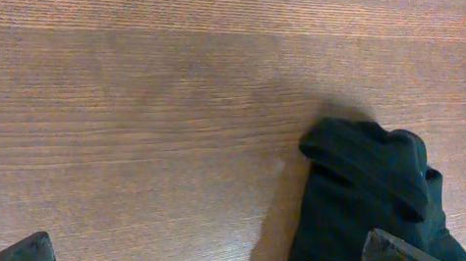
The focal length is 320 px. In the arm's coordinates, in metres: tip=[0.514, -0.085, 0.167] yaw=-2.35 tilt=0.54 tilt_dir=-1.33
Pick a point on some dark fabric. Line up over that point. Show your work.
Dark fabric: at (373, 188)
Going straight down, the gripper lands at: (146, 173)
Error right in the picture ≈ 0.180 m
Error up in the picture ≈ -0.010 m
Picture right, in the arm's axes = (cos(yaw), sin(yaw)) = (cos(-2.35), sin(-2.35)) = (-0.703, -0.711)
Picture up, in the arm's axes = (-sin(yaw), cos(yaw)) = (0.711, -0.703)
Move = error right × picture right + error up × picture up = 0.180 × (-0.703, -0.711) + (-0.010) × (0.711, -0.703) = (-0.134, -0.121) m
Target = tip + move = (0.514, -0.085) + (-0.134, -0.121) = (0.380, -0.206) m
Length of the move = √((-0.134)² + (-0.121)²) = 0.181 m
Lined up before the move (within 0.02 m)? 0.181 ≥ 0.02, so no
